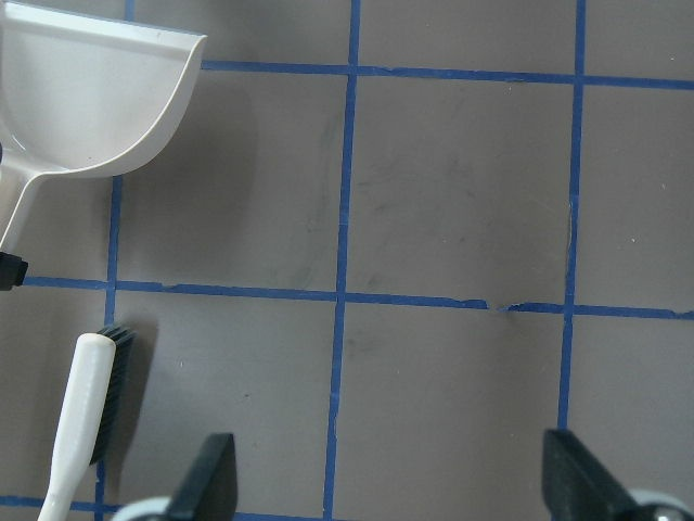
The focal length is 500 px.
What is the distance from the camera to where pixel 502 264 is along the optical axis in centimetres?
52.0

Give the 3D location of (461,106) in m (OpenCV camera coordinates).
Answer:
(0.112, -0.156, 0.521)

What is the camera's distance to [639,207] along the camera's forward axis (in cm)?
51.7

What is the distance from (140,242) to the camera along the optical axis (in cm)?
53.0

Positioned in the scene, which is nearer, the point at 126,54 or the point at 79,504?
the point at 126,54

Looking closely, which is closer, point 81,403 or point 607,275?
point 81,403

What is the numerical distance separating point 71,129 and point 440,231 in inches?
15.75

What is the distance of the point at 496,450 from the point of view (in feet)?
1.707

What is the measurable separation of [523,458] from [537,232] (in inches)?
9.24

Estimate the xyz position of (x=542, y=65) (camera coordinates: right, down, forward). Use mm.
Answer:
(197, -199, 519)

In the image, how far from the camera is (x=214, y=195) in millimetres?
528

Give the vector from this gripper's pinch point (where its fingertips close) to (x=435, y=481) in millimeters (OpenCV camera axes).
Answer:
(75, 174, 362)

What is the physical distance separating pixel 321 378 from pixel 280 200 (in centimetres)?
19.1

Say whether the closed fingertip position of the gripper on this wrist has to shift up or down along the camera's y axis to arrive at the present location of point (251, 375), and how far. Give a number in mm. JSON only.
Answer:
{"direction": "down", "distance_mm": 64}

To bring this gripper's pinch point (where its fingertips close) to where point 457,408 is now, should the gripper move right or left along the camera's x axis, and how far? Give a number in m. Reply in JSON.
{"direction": "right", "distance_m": 0.097}

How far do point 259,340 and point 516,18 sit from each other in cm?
42.9

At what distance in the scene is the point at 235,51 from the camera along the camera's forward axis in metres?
0.528

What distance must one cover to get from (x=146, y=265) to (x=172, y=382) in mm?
127

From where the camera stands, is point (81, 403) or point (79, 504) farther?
point (79, 504)

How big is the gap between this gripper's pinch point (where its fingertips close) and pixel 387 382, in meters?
0.371

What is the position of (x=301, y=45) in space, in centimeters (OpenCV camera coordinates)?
(-5.4, -22.2, 52.5)

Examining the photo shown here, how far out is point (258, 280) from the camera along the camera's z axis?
527mm

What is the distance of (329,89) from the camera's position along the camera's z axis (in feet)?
1.721

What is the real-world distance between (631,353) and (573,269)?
10.5 centimetres

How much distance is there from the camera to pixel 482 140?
52.1 cm
